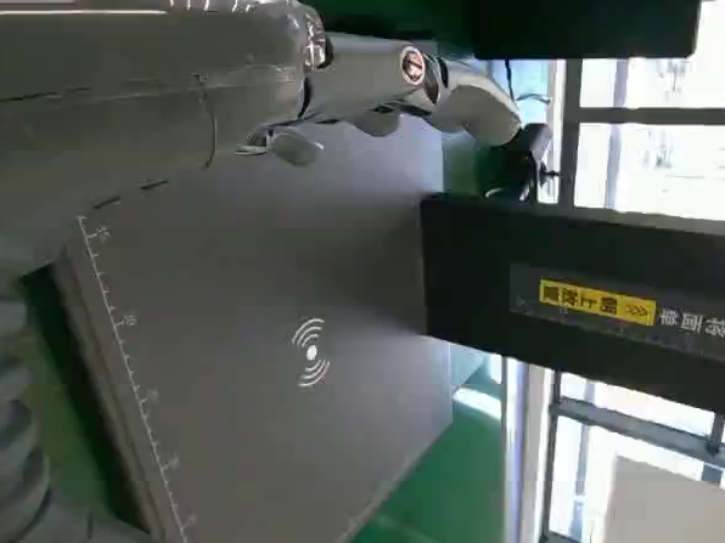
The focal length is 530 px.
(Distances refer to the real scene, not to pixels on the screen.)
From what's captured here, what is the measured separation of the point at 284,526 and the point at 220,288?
17.2 cm

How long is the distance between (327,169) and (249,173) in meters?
0.060

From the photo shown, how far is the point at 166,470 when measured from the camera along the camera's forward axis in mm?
258

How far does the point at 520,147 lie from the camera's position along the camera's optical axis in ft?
1.687

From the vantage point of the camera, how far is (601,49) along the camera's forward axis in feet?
1.283

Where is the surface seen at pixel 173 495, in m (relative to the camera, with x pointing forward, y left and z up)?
(0.265, 0.094, -0.111)

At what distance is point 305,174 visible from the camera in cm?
30.3

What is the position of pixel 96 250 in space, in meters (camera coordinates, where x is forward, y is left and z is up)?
(0.213, 0.106, 0.008)

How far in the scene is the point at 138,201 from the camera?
22.5 cm

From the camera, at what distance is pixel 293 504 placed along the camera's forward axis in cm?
34.3

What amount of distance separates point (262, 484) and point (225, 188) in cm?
17.6

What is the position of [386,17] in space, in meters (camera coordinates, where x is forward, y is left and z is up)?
(0.351, -0.016, 0.170)

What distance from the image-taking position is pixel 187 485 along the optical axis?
27.1 cm

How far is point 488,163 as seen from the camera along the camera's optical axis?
0.490 meters

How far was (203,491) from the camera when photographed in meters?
0.281
